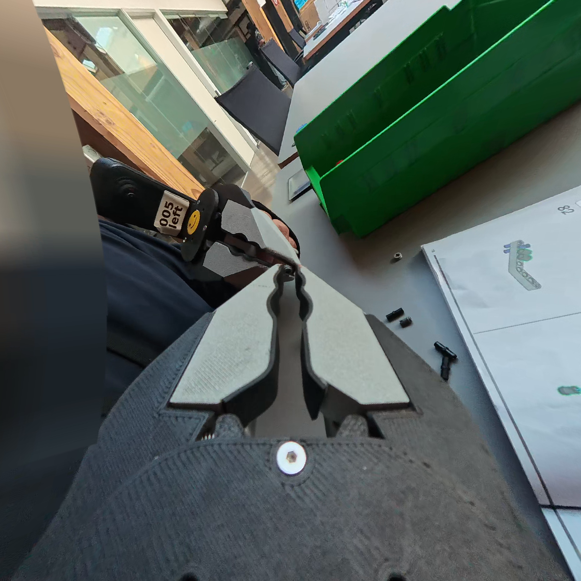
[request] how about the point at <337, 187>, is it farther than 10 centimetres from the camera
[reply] yes
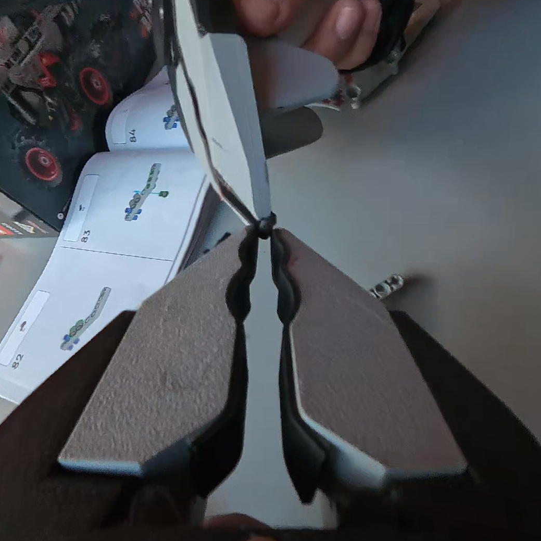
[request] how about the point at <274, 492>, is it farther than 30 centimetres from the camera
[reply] no
